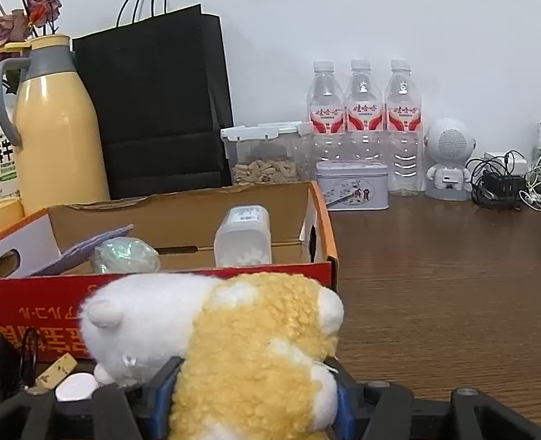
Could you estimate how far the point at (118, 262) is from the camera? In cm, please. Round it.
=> roughly 31 centimeters
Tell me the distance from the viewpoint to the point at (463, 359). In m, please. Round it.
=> roughly 0.23 meters
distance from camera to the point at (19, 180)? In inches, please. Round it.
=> roughly 21 inches
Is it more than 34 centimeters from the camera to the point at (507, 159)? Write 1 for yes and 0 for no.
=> 1
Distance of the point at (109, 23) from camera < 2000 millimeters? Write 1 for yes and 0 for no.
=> 1
